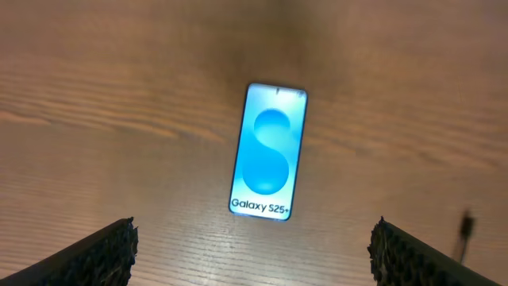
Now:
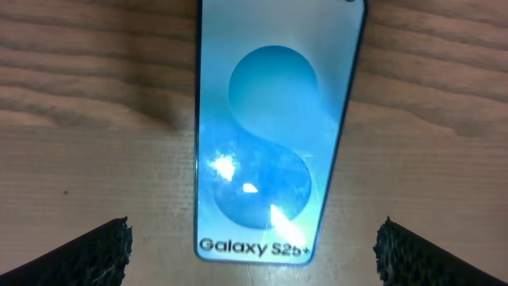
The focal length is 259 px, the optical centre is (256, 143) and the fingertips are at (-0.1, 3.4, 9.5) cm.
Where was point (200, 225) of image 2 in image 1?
[233, 190]
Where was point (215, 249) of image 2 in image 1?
[239, 205]
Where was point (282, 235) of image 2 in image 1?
[274, 199]
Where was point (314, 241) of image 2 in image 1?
[291, 204]
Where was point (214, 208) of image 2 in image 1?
[242, 181]
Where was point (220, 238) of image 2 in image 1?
[242, 199]
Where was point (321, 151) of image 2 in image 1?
[292, 154]
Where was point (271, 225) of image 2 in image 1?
[269, 192]
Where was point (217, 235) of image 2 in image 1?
[241, 197]
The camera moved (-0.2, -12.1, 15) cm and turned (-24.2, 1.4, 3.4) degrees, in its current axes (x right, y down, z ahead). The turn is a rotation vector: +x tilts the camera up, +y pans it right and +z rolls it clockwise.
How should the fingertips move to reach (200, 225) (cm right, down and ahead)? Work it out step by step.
Match in image 1: (233, 190)
Lens distortion: small
Without the rotation = (233, 190) rotated by (24.2, -1.4, -3.4) degrees = (226, 80)
Disparity in y = 80 - 225 = -145 px
Pixels from centre = 80 - 143 = -63 px
Depth = (focal length * move down - pixels from centre * move ahead) / disparity = (259 * (-12.1) - (-63) * 15) / (-145) = (-3133.9 - (-945)) / (-145) = -2188.9 / (-145) = 15.1 cm
Right of the camera = (x - centre x) * depth / focal length = (200 - 256) * 15.1 / 259 = -3.3 cm
Down from the camera = (y - centre y) * depth / focal length = (225 - 143) * 15.1 / 259 = 4.8 cm
Offset = (right, down, depth) - fingertips = (-3.3, 4.8, 15.1) - (-0.1, 3.4, 9.5) = (-3.2, 1.4, 5.6) cm
Is that point where the fingertips would close? no
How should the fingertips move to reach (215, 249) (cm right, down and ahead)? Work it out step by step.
Match in image 1: (239, 205)
Lens distortion: small
Without the rotation = (239, 205) rotated by (24.2, -1.4, -3.4) degrees = (233, 95)
Disparity in y = 95 - 249 = -154 px
Pixels from centre = 95 - 143 = -48 px
Depth = (focal length * move down - pixels from centre * move ahead) / disparity = (259 * (-12.1) - (-48) * 15) / (-154) = (-3133.9 - (-720)) / (-154) = -2413.9 / (-154) = 15.7 cm
Right of the camera = (x - centre x) * depth / focal length = (215 - 256) * 15.7 / 259 = -2.5 cm
Down from the camera = (y - centre y) * depth / focal length = (249 - 143) * 15.7 / 259 = 6.4 cm
Offset = (right, down, depth) - fingertips = (-2.5, 6.4, 15.7) - (-0.1, 3.4, 9.5) = (-2.4, 3.0, 6.2) cm
Is that point where the fingertips would close? no
